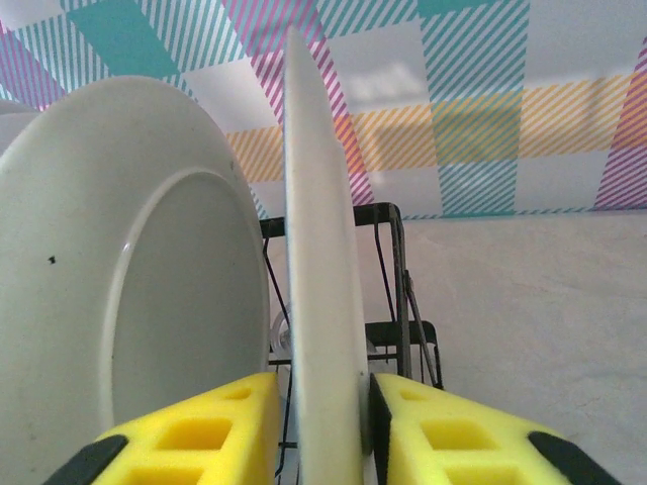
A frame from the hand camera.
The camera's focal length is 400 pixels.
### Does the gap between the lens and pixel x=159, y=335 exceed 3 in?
Yes.

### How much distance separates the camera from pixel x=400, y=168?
Somewhere near 19.3 in.

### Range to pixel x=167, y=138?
The camera is 5.4 in from pixel x=167, y=138.

